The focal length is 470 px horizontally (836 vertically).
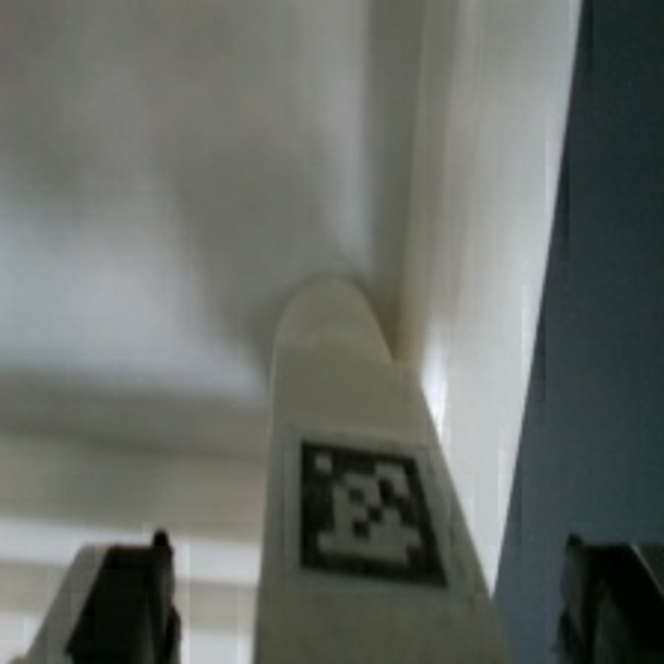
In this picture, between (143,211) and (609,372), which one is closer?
(143,211)

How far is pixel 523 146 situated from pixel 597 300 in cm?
5.8

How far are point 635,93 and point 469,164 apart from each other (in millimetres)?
65

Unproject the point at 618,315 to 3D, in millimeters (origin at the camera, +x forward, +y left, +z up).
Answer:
(145, -87, 2)

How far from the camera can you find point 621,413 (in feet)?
0.498

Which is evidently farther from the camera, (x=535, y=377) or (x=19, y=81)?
(x=535, y=377)

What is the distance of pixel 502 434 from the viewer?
117 millimetres

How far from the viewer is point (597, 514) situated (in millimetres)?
158

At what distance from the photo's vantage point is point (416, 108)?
0.402 feet

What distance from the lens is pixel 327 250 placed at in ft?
0.420

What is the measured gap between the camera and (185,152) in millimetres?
120

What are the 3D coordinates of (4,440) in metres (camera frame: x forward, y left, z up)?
(0.128, 0.091, -0.017)

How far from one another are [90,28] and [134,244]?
3.1cm

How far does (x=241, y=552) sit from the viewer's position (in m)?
0.138

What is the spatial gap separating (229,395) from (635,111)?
12.4 cm

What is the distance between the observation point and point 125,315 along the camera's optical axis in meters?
0.126

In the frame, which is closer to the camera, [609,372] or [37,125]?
[37,125]

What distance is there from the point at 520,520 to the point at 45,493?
14.4cm

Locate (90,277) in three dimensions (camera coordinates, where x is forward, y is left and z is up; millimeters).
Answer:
(123, 64, 7)

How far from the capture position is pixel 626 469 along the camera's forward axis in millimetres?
156
